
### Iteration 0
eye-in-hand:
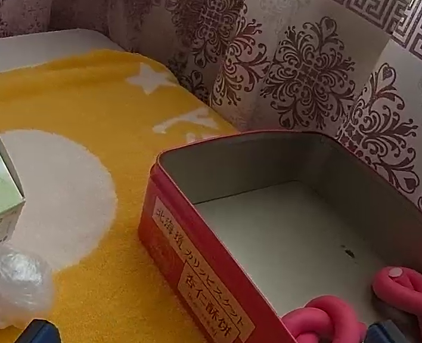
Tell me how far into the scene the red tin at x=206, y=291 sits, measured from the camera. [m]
0.181
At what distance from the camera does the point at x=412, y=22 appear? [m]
0.244
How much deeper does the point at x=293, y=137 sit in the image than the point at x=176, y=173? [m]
0.060

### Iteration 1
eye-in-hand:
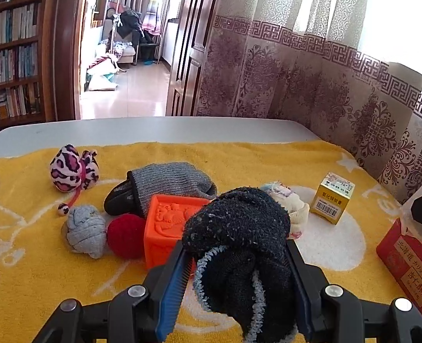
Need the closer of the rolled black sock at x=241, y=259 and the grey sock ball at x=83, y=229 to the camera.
rolled black sock
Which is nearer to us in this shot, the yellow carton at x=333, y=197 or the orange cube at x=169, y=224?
orange cube
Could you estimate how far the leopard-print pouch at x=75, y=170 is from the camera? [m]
0.250
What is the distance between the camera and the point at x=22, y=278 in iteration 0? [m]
0.147
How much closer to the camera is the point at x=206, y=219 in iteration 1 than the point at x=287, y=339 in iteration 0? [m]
0.036
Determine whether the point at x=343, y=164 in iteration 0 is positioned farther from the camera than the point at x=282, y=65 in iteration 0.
Nope.
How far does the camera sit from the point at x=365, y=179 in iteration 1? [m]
0.404
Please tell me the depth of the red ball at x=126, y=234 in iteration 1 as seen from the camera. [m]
0.196
